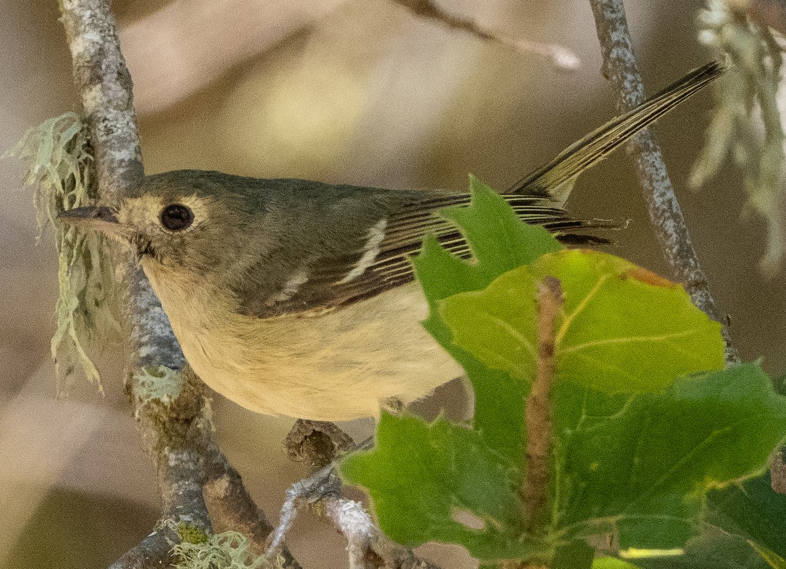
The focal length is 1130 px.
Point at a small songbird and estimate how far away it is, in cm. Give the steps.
Location: (323, 270)
Edge pixels: (164, 308), (720, 73)
Span in pixels = √((720 − 164)² + (308 − 73)²) = 604 px
Physical span ≈ 10.1 cm
Depth = focal length × physical span / span in pixels = 1130 × 10.1 / 604 = 18.9 cm
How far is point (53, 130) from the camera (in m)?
0.23
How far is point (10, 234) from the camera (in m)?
0.25
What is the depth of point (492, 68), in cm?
23.0
